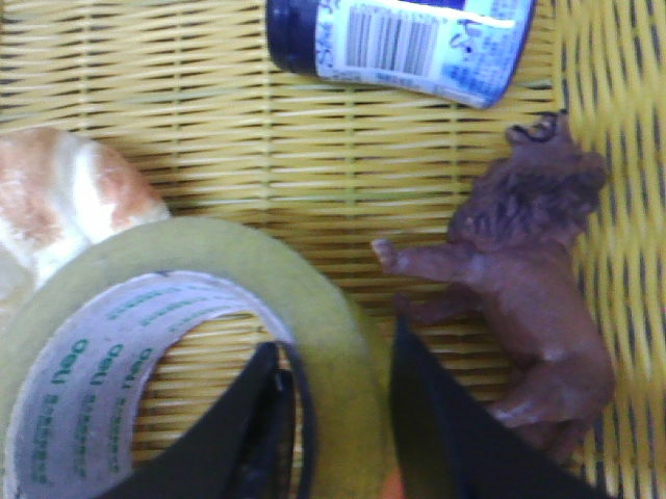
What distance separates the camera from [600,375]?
151 mm

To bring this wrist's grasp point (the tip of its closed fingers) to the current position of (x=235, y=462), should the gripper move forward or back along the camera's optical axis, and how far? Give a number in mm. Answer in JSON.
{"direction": "back", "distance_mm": 47}

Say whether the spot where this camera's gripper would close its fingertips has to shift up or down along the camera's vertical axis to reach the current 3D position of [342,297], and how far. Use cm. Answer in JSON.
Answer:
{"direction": "up", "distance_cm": 1.8}

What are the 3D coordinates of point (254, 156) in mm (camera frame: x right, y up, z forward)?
(-29, 31, 196)

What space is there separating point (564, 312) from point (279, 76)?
0.434 feet

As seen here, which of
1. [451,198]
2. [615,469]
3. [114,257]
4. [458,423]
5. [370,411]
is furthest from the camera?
[451,198]

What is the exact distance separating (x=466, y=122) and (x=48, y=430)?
167mm

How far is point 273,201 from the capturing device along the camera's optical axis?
192 millimetres

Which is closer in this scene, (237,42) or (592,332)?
(592,332)

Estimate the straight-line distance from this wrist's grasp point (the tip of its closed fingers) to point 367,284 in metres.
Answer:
0.069

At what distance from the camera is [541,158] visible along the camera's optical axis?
0.154 meters

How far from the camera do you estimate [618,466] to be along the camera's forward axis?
0.154 m

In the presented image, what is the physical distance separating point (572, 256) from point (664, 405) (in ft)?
0.171

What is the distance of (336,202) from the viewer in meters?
0.192

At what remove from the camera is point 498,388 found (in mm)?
173

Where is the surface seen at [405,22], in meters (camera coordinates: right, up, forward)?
(0.023, 0.065, 0.155)

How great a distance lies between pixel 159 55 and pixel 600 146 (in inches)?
6.54

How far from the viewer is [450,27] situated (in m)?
0.153

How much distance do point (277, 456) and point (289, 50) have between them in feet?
0.415

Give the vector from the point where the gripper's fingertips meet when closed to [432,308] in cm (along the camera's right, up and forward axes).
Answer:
(3.1, 0.9, 5.2)

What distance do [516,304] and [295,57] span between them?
10.5cm

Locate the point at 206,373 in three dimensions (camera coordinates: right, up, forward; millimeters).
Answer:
(-43, -47, 179)

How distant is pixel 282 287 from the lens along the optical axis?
12.0 centimetres

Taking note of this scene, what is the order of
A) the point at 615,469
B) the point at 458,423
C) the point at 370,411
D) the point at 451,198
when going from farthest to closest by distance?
the point at 451,198 > the point at 615,469 > the point at 370,411 > the point at 458,423

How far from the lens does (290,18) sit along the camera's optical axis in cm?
16.2

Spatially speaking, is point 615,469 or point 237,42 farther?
point 237,42

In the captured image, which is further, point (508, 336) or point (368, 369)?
point (508, 336)
